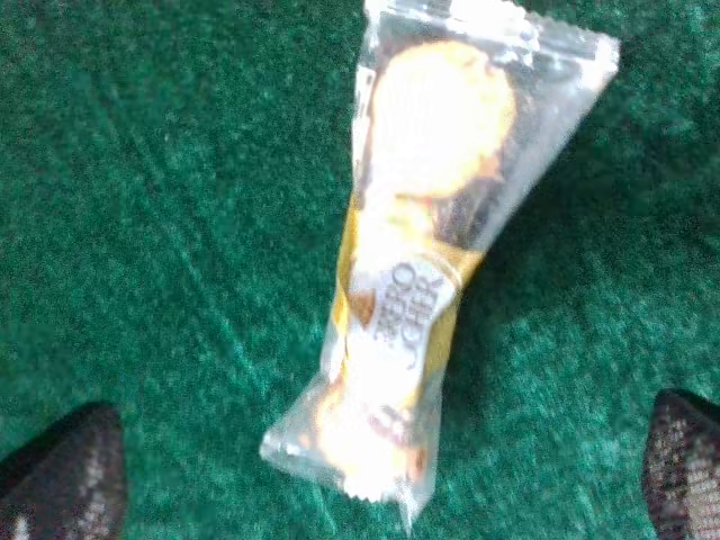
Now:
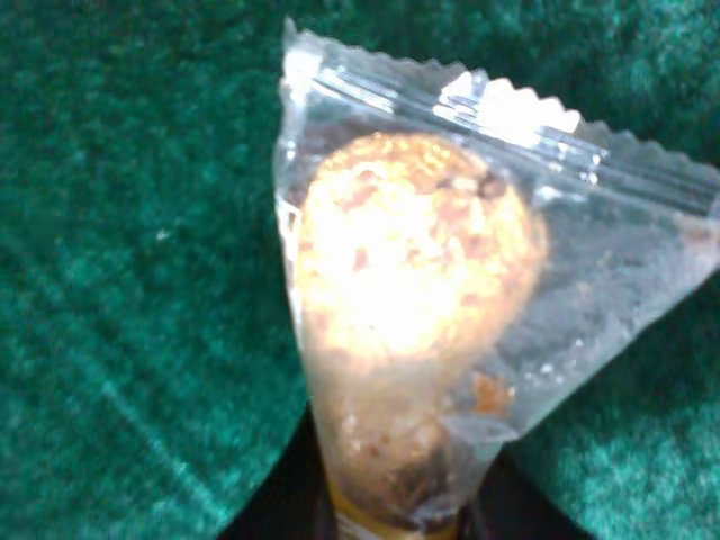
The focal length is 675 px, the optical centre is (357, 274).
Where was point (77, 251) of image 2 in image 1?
[177, 146]
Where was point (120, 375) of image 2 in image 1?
[192, 242]
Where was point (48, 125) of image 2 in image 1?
[173, 57]
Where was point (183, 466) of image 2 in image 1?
[227, 322]
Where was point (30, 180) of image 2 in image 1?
[155, 94]
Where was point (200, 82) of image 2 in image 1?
[269, 33]
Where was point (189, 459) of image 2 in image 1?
[232, 316]
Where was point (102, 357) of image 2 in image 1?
[183, 226]
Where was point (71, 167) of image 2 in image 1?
[184, 85]
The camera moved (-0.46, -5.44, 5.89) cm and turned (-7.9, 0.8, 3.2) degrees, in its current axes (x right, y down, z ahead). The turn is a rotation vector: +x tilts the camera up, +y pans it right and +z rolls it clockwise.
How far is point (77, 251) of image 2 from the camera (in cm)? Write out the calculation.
In image 1: (177, 146)
Lens distortion: small
Without the rotation = (177, 146) rotated by (7.9, -0.8, -3.2) degrees = (150, 57)
Parallax in y = 57 - 251 = -194 px
Pixels from centre = 57 - 274 = -217 px
Depth = (focal length * move down - pixels from centre * move ahead) / parallax = (675 * (-5.44) - (-217) * 5.89) / (-194) = (-3672 - (-1278.13)) / (-194) = -2393.87 / (-194) = 12.3 cm
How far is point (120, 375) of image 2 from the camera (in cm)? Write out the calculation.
In image 1: (192, 242)
Lens distortion: small
Without the rotation = (192, 242) rotated by (7.9, -0.8, -3.2) degrees = (175, 157)
Parallax in y = 157 - 375 = -218 px
Pixels from centre = 157 - 274 = -117 px
Depth = (focal length * move down - pixels from centre * move ahead) / parallax = (675 * (-5.44) - (-117) * 5.89) / (-218) = (-3672 - (-689.13)) / (-218) = -2982.87 / (-218) = 13.7 cm
